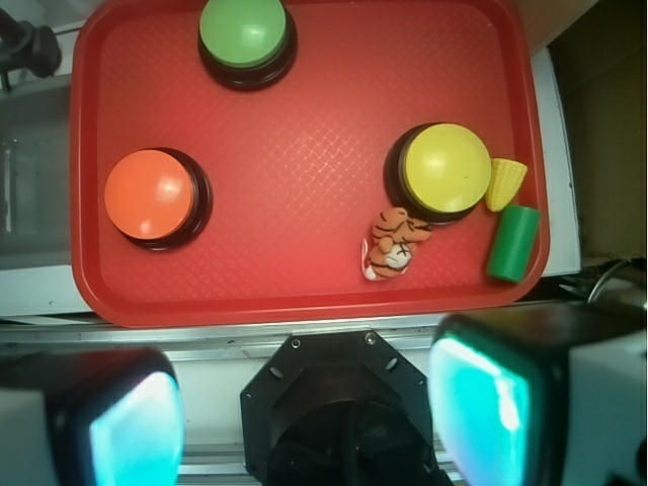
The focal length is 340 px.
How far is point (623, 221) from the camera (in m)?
0.260
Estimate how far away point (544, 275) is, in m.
0.296
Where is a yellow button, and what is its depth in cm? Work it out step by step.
Position in the image: (447, 162)
Edges: (447, 124), (447, 212)
Apparent size = 212 - 124 = 88 px
Physical size: about 7.1 cm
Distance = focal length * physical size / apparent size = 340 * 7.1 / 88 = 27.4 cm
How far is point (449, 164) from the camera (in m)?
0.261
